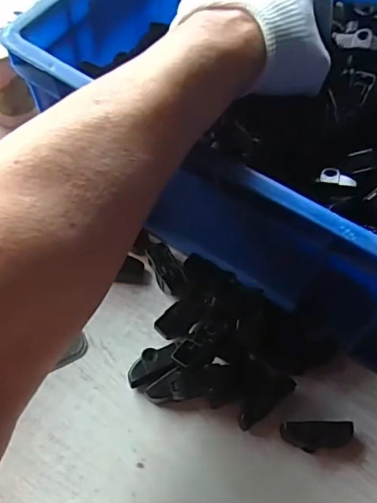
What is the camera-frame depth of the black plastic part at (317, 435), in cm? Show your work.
Edges: (281, 437), (354, 437)
True size across the view ≈ 4.9 cm
Size in pixels = 354 - 281 = 73 px
Focal length ≈ 500 px
Distance from the camera = focal length · true size / size in pixels = 500 · 4.9 / 73 = 33.6 cm
